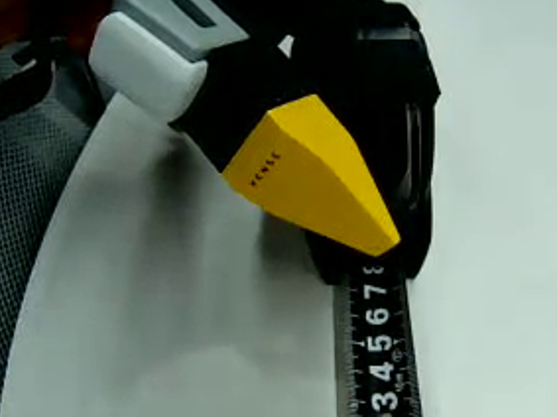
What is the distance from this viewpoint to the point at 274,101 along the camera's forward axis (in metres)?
0.113

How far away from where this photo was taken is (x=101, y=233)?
0.726ft

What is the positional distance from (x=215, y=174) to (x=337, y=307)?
0.111m

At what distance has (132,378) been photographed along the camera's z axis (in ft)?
0.513

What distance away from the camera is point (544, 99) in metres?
0.205

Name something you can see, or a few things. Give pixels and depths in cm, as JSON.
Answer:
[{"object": "blade", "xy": [386, 392], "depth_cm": 11.8}]

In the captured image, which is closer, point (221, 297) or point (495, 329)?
point (495, 329)

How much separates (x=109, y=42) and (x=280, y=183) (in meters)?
0.065

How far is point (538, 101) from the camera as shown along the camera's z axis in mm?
204

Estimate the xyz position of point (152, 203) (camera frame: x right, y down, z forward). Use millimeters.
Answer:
(-71, -4, 228)

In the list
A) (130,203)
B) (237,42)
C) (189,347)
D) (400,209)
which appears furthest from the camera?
(130,203)

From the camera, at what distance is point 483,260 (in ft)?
0.502

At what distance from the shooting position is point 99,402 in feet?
0.501

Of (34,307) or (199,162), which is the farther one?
(199,162)

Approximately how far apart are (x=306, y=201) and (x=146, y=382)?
10.0cm

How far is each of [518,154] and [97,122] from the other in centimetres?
29.9

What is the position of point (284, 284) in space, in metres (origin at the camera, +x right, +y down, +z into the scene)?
(0.002, 0.031, 0.171)

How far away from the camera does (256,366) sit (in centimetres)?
14.8
